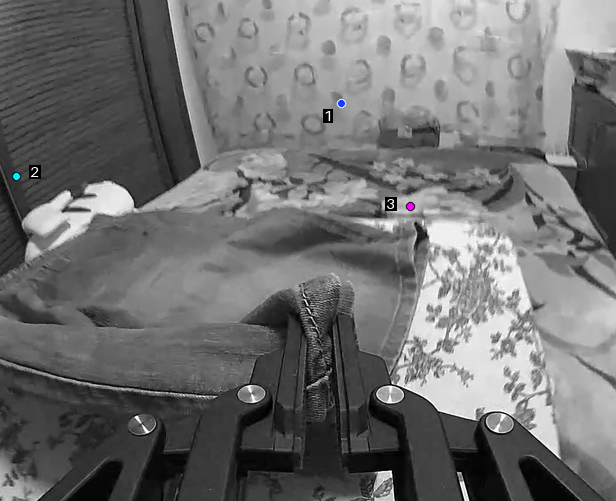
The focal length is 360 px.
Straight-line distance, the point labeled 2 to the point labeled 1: 1682 mm.
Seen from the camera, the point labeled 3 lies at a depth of 961 mm.
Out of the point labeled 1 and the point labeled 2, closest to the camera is the point labeled 2.
